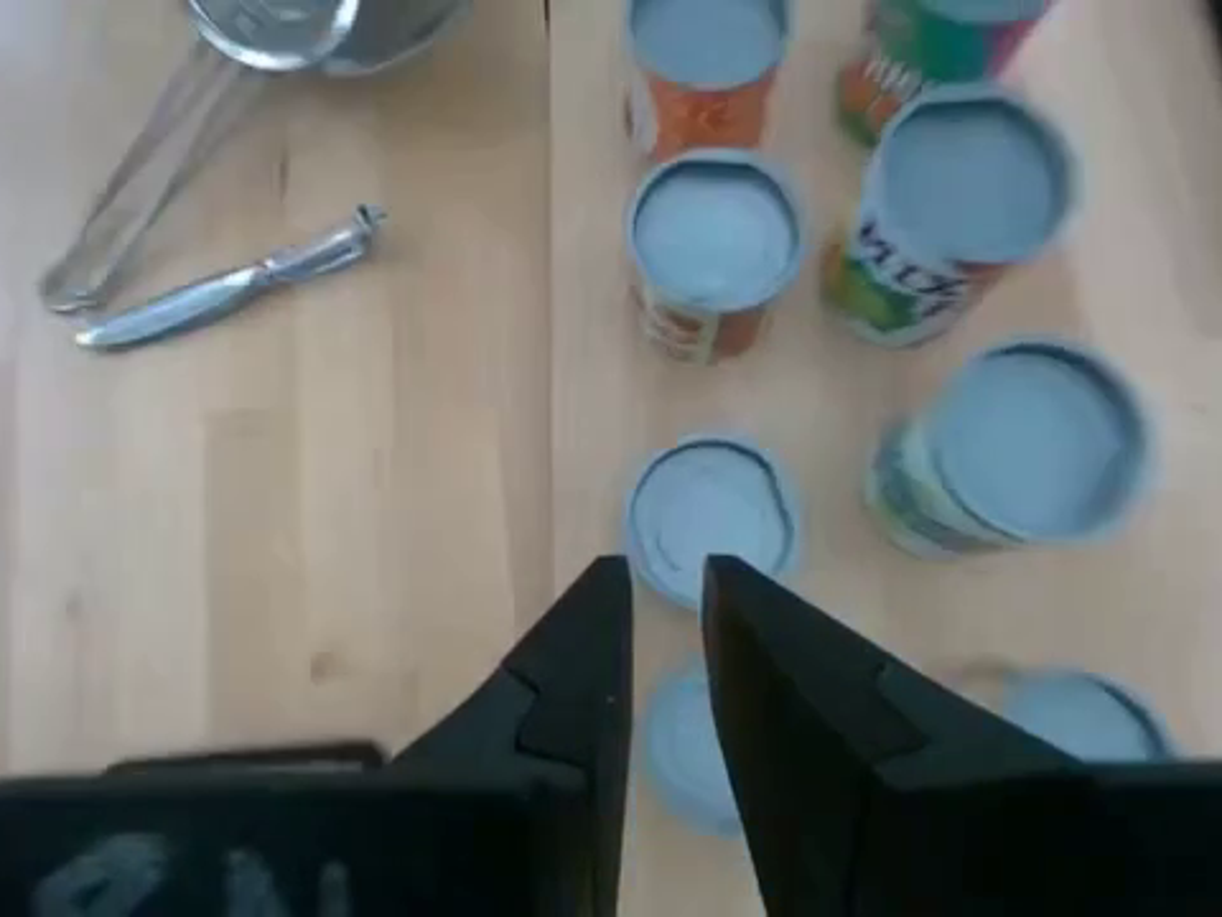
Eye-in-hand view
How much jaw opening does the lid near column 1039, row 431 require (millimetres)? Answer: about 64 mm
